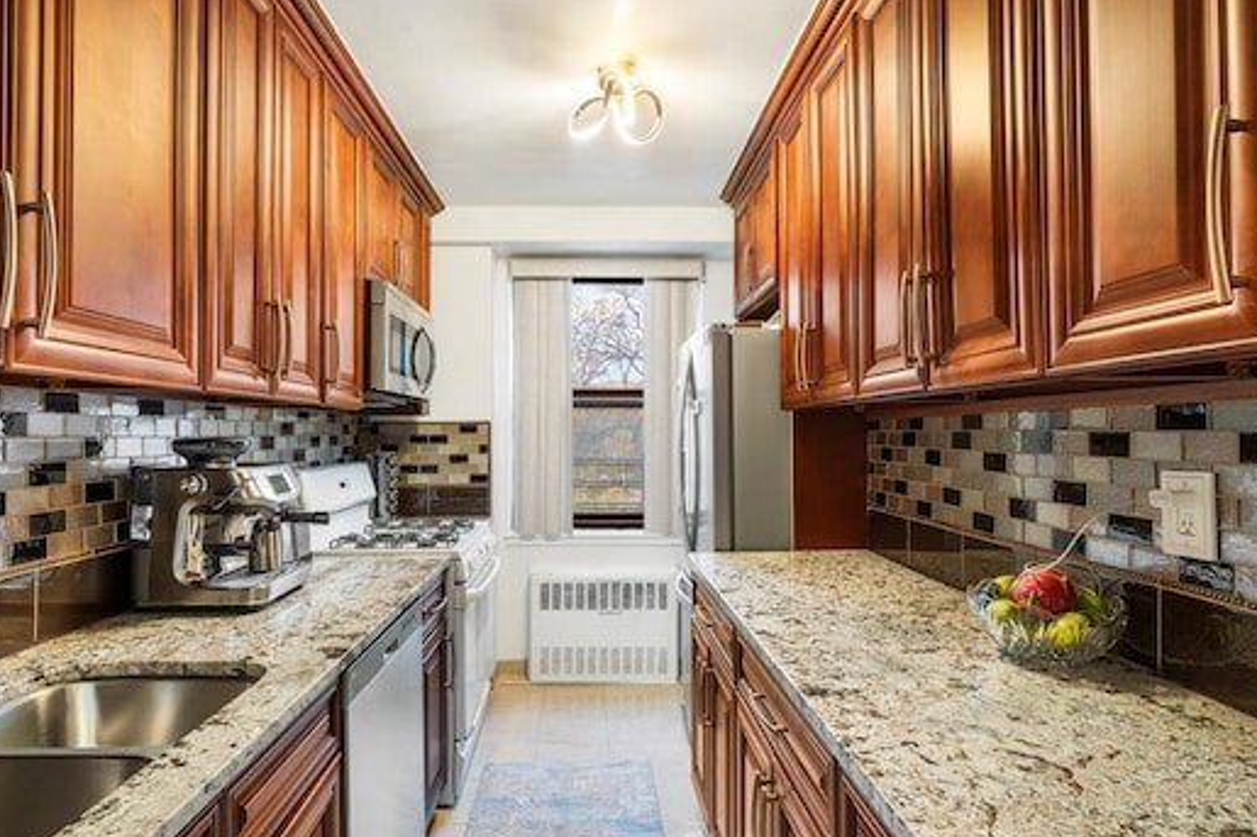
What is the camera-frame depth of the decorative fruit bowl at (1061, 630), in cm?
122.4
